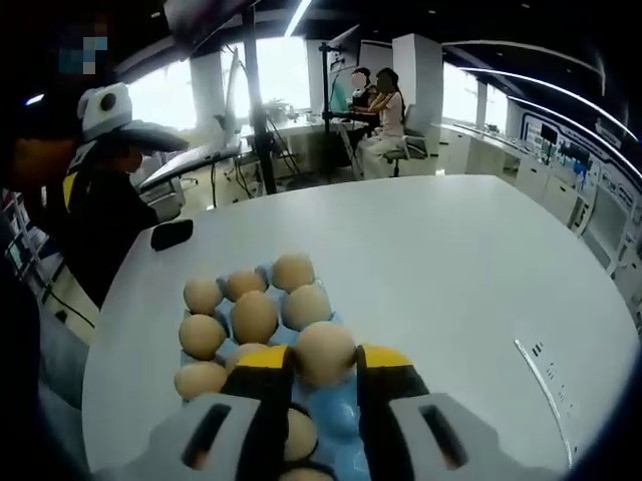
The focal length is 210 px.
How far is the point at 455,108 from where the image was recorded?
3.424 meters

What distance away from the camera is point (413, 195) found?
418 millimetres

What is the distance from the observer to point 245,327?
0.489ft

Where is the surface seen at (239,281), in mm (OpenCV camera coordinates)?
(-79, 32, 186)

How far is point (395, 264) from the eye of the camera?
0.260m

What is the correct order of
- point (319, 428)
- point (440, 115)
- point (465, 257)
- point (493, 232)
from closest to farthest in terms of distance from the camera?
point (319, 428) → point (465, 257) → point (493, 232) → point (440, 115)

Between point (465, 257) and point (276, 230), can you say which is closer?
point (465, 257)

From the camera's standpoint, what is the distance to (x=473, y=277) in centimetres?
23.0

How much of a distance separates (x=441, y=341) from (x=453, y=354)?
20 millimetres

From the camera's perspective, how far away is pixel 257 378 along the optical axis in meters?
0.068

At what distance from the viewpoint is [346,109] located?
1301 millimetres

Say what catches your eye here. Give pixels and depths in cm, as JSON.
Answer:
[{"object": "blue egg tray", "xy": [336, 419], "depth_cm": 9.7}]

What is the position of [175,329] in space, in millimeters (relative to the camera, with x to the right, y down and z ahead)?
(-173, 96, 188)

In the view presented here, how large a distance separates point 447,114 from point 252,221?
5239 mm

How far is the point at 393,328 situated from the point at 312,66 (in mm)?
4395

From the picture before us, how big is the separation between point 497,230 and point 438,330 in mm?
281

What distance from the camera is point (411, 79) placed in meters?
2.589

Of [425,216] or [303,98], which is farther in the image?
[303,98]
